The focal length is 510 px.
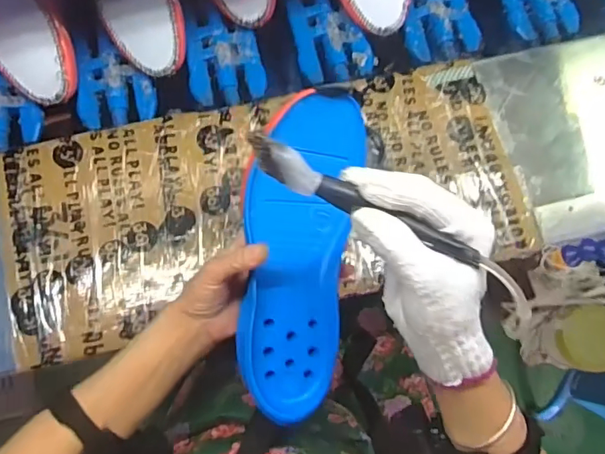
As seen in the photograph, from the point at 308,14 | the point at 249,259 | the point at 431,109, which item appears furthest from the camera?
the point at 308,14

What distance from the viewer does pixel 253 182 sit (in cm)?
42.9

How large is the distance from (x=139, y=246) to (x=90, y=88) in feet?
0.75

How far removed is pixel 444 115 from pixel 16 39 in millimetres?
504

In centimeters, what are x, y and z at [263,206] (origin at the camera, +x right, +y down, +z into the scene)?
(-3.3, -1.8, 43.2)

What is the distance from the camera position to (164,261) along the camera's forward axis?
55.1 cm

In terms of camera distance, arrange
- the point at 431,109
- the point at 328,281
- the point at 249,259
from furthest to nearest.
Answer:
1. the point at 431,109
2. the point at 328,281
3. the point at 249,259

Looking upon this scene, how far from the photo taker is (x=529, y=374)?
124.7 centimetres

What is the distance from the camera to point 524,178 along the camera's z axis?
22.69 inches

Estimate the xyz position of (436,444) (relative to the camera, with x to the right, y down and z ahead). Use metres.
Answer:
(0.111, 0.181, 0.425)

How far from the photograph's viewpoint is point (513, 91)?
60.2 cm

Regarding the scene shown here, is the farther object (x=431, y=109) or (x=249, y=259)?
(x=431, y=109)

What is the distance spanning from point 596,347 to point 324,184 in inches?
16.94

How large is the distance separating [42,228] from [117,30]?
0.819ft

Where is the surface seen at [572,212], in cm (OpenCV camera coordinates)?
(30.4, -1.6, 57.4)

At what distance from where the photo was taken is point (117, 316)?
21.08 inches

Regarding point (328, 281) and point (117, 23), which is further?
point (117, 23)

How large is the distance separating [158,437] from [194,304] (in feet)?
0.46

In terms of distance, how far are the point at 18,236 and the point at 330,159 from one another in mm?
356

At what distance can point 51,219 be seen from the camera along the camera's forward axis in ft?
1.83

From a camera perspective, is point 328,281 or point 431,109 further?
point 431,109

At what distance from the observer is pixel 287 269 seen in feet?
1.45

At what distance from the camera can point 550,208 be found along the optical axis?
1.877 feet
